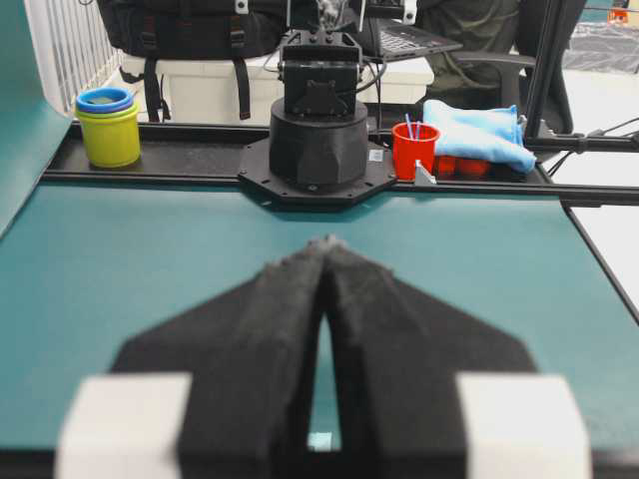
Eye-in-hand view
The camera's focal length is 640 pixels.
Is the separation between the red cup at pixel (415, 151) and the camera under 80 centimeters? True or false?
true

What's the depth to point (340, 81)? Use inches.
20.8 inches

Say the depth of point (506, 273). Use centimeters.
50.2 centimeters

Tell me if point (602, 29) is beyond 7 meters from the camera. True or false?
false

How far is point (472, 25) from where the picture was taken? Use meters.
1.489 meters

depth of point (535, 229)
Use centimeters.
56.7 centimeters

